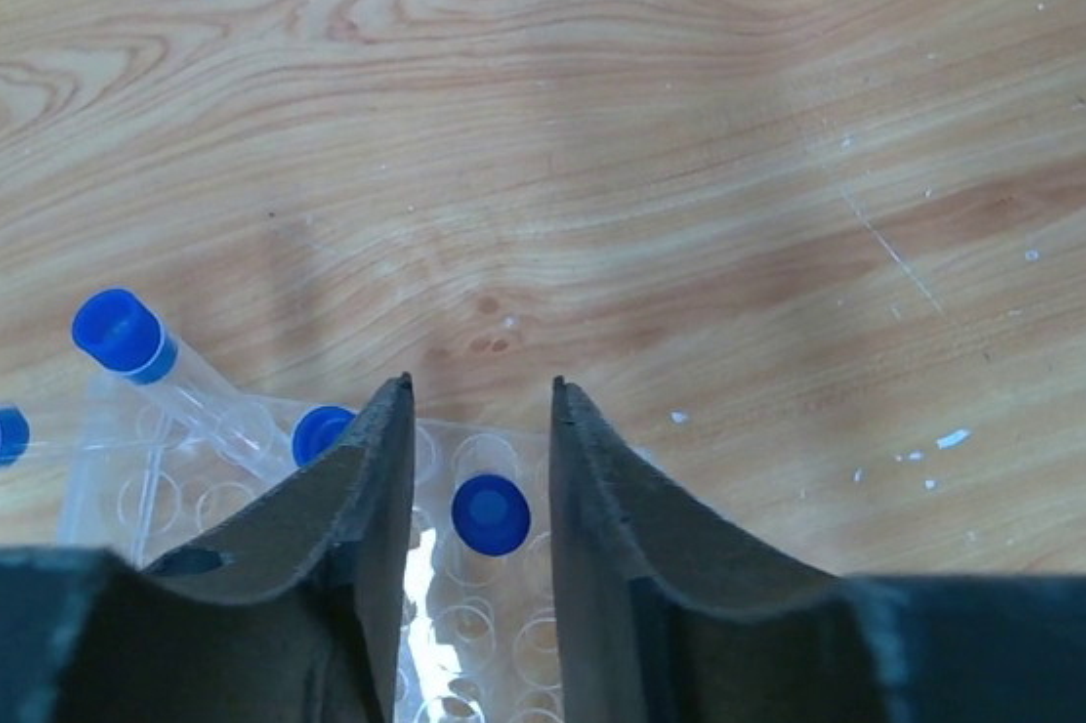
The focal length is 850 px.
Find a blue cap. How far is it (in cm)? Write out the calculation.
Position in the image: (487, 509)
Endpoints: (461, 486), (519, 544)
Apparent size = sqrt((519 - 461)^2 + (544 - 486)^2) = 82 px
True size: about 1.3 cm
Depth = focal length * true size / apparent size = 850 * 1.3 / 82 = 13.5 cm
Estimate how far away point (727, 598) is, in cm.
6.3
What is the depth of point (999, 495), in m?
0.213
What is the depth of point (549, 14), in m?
0.244
